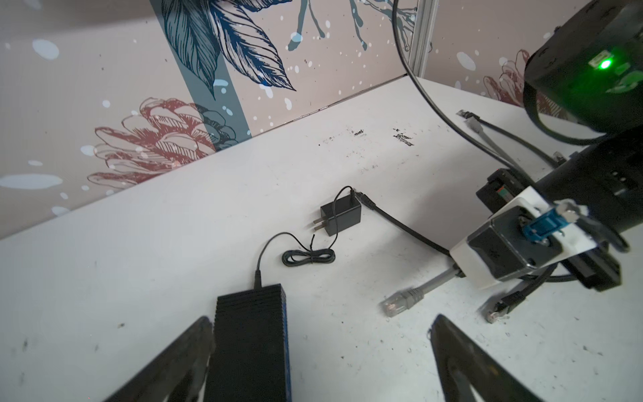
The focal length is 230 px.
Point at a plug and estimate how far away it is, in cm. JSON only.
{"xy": [347, 204], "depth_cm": 29.5}
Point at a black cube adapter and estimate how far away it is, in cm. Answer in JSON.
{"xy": [248, 374], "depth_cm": 18.4}
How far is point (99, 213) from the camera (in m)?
0.371
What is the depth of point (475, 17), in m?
0.562
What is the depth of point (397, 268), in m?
0.265
